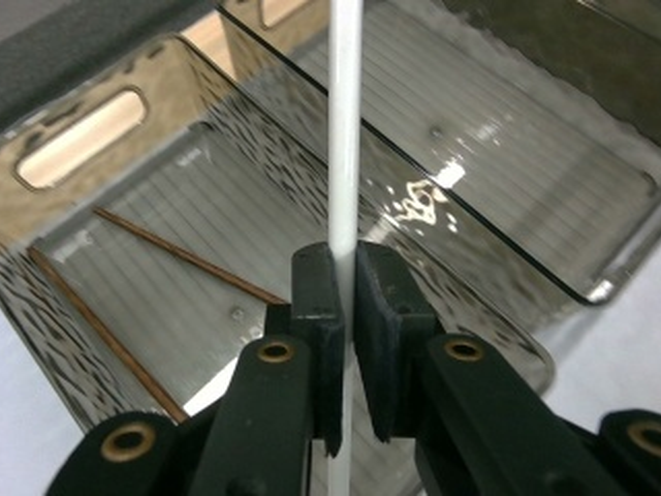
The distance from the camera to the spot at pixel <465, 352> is 73 mm.
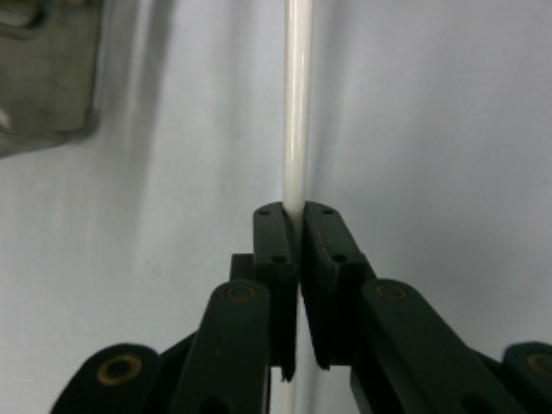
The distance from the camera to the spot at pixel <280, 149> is 131 mm.
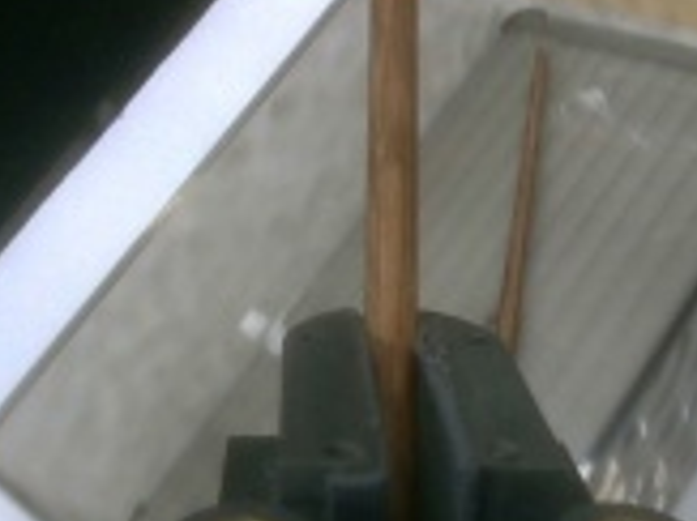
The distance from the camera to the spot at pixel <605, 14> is 359 mm.
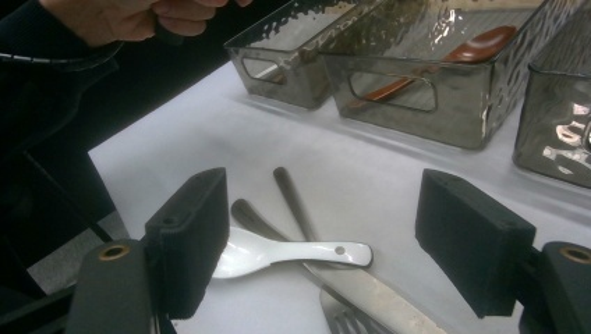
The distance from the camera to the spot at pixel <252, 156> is 337 mm.
